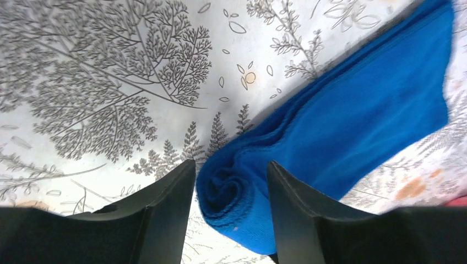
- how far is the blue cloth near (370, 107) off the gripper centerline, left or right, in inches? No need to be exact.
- 4 in right, more or less.
